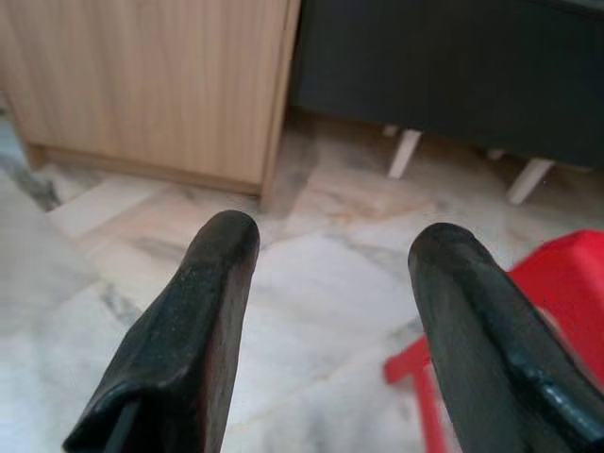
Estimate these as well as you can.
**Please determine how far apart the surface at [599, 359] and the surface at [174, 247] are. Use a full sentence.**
distance from the surface at [599, 359] to the surface at [174, 247] is roughly 75.8cm

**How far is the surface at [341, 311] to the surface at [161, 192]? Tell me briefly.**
Straight-line distance, the surface at [341, 311] to the surface at [161, 192]: 52.9cm.

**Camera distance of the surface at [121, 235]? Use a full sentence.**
The surface at [121, 235] has a depth from the camera of 85.1cm.

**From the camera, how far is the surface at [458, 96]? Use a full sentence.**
The picture puts the surface at [458, 96] at a depth of 90.6cm.

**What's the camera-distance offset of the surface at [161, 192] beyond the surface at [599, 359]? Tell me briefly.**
Depth-wise, the surface at [161, 192] exceeds the surface at [599, 359] by 62.3cm.

